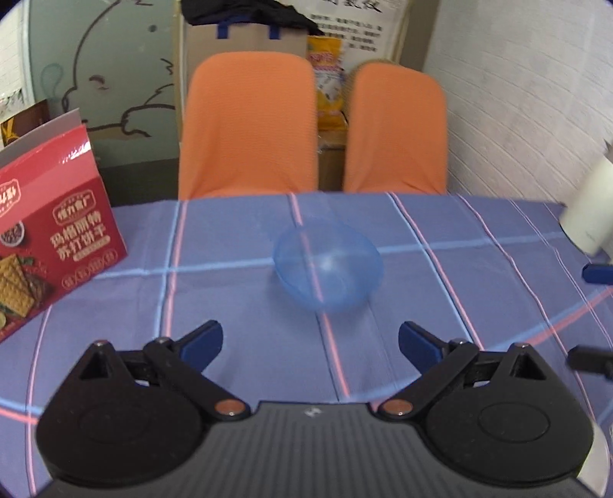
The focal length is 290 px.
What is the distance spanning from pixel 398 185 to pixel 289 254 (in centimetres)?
72.0

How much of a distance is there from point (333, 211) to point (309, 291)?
0.136 metres

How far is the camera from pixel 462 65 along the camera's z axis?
0.837 meters

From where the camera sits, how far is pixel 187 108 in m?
0.635

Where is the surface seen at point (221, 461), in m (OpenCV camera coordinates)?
(-0.018, 0.038, 0.041)

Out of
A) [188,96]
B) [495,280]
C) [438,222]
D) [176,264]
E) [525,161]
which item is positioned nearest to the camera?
[176,264]

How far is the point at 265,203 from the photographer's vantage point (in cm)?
37.2

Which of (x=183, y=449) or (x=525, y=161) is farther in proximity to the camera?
(x=525, y=161)

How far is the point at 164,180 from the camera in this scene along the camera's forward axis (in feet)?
4.142

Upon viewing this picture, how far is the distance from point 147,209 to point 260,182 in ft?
1.499

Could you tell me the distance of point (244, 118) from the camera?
0.669 m

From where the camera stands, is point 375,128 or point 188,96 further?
point 375,128

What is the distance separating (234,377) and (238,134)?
2.128ft

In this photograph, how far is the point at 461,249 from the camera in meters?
0.364

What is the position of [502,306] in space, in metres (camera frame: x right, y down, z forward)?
(0.234, 0.064, 0.301)

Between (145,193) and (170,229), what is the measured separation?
4.021ft

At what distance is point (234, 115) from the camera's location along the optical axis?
2.163 feet

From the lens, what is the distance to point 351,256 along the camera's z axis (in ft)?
1.019

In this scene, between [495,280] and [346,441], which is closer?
[346,441]

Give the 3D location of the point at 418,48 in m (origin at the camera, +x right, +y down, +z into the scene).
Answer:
(0.471, -0.960, 1.004)

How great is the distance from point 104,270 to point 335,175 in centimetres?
94.8

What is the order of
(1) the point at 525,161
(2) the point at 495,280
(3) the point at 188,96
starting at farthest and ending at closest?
1. (1) the point at 525,161
2. (3) the point at 188,96
3. (2) the point at 495,280

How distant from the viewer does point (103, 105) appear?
0.898m
